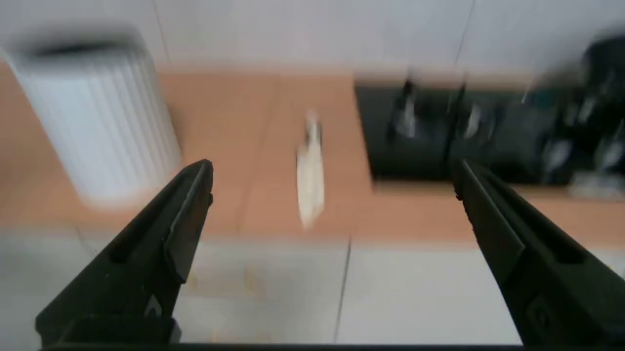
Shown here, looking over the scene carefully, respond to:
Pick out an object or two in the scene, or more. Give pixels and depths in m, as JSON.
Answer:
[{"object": "knife", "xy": [311, 174], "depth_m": 0.507}, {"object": "holder", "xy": [98, 112], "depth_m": 0.371}]

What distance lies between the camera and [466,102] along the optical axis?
70.7 cm

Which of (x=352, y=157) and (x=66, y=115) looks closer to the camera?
(x=66, y=115)

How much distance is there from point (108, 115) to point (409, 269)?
18.05 inches

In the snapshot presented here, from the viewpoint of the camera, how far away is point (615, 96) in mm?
559

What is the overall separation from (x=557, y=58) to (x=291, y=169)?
2.624 feet

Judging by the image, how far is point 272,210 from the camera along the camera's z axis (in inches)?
18.34

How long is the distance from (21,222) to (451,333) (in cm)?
77.8

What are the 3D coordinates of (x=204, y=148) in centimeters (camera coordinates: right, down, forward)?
(-19.0, -4.7, 57.3)

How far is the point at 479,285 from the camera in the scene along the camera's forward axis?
1.667 feet

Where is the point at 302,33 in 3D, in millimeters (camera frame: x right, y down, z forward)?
(-20, -363, 817)

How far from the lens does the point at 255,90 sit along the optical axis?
2.469 feet

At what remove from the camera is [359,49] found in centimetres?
83.8

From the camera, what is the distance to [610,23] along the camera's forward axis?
76.9 centimetres

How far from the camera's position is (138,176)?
445 millimetres

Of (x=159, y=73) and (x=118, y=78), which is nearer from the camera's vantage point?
(x=118, y=78)

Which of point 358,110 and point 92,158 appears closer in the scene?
point 92,158

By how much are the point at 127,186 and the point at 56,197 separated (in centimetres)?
13.1
